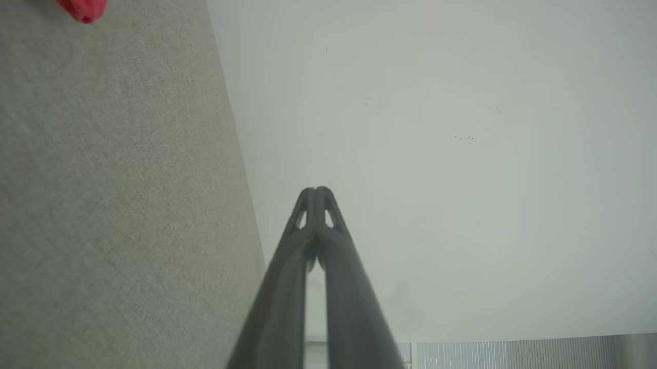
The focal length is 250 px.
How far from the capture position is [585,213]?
2.362ft

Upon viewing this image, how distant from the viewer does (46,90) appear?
11.7 centimetres

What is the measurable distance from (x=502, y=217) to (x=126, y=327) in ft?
2.934

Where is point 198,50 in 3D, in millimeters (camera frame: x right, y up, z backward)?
(-137, 136, -266)

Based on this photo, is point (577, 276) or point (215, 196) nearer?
point (215, 196)

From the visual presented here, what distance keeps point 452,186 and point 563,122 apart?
305 mm

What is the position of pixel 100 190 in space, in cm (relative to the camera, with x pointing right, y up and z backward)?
(-13.7, -0.8, -14.8)

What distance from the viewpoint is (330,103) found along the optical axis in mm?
568

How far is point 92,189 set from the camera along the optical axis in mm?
143

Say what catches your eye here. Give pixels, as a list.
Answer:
- garment [82, 9]

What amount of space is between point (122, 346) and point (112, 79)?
7.07 inches

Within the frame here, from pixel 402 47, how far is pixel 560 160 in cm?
55.4

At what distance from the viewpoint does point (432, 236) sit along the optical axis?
32.04 inches

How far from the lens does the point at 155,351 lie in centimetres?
19.5

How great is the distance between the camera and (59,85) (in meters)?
0.123

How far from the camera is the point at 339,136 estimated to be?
614 mm

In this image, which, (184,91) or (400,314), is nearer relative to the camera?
(184,91)

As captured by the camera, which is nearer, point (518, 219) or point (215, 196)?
point (215, 196)
